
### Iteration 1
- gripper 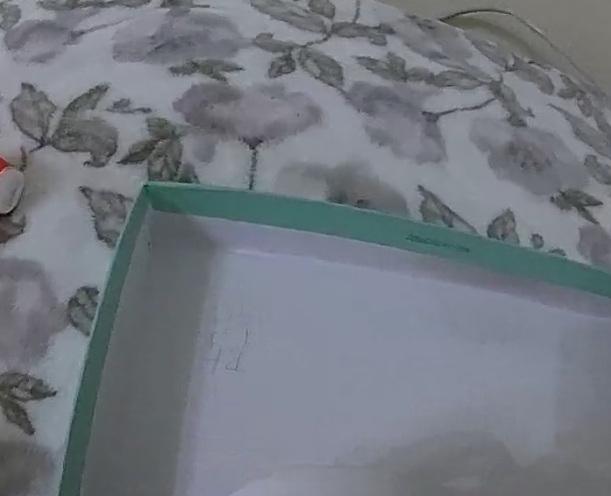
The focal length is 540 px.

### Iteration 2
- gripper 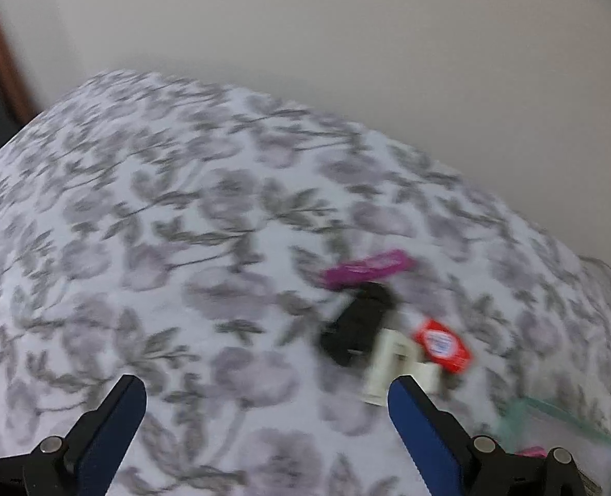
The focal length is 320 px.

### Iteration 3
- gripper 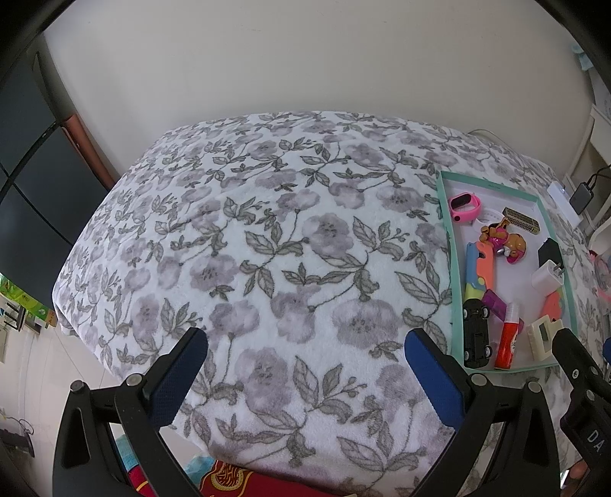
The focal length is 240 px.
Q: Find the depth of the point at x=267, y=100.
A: The depth of the point at x=267, y=100 is 540 millimeters.
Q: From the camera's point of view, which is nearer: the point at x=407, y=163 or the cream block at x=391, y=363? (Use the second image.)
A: Measured from the camera, the closer of the point at x=407, y=163 and the cream block at x=391, y=363 is the cream block at x=391, y=363.
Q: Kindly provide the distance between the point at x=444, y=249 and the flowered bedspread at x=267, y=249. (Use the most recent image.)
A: Taking depth into account, the point at x=444, y=249 and the flowered bedspread at x=267, y=249 are 238 millimeters apart.
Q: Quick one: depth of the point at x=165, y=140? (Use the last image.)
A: The point at x=165, y=140 sits 613 millimeters from the camera.
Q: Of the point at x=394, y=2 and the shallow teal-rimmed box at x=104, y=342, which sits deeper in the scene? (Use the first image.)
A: Comparing how far the point at x=394, y=2 and the shallow teal-rimmed box at x=104, y=342 are from the camera, the farther is the point at x=394, y=2.
